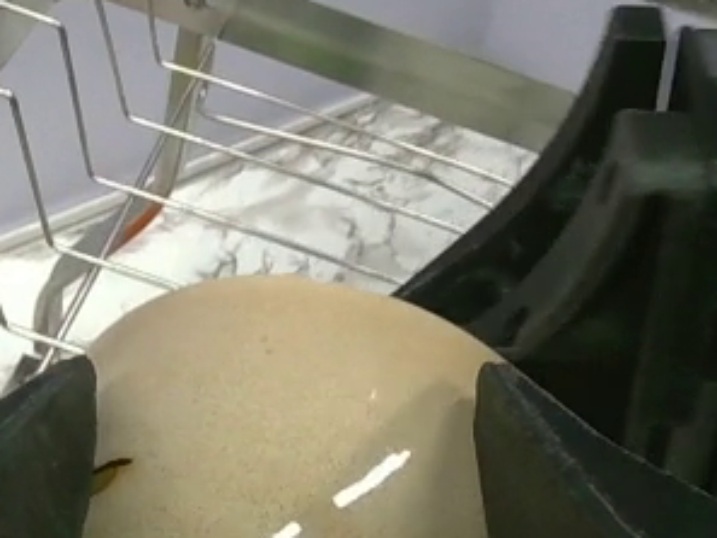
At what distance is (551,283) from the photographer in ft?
0.561

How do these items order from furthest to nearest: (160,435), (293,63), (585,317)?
(293,63) > (585,317) > (160,435)

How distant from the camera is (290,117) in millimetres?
804

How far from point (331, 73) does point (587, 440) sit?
24.4 cm

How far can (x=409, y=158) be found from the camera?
2.654 feet

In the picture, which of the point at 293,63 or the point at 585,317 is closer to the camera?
the point at 585,317

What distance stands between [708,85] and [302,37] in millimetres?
190

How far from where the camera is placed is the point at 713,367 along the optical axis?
157 millimetres

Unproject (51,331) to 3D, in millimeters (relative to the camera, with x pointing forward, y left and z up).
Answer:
(530, 174, -35)

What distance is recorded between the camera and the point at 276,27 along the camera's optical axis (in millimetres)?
325

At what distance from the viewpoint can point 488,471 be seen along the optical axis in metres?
0.137

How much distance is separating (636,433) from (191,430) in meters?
0.077

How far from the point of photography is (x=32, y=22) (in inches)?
11.38

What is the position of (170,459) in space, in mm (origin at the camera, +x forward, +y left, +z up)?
(138, 28, -28)

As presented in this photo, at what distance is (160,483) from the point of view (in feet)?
0.447

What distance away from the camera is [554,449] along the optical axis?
0.349 feet

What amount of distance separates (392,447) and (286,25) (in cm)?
21.6

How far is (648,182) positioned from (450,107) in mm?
194

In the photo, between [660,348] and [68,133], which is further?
[68,133]

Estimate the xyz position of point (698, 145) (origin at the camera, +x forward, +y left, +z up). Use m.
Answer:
(0.145, -0.052, 0.019)

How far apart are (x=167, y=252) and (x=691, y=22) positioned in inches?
18.73

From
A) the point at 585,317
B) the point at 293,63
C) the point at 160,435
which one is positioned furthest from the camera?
the point at 293,63

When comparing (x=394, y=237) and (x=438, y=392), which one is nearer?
(x=438, y=392)
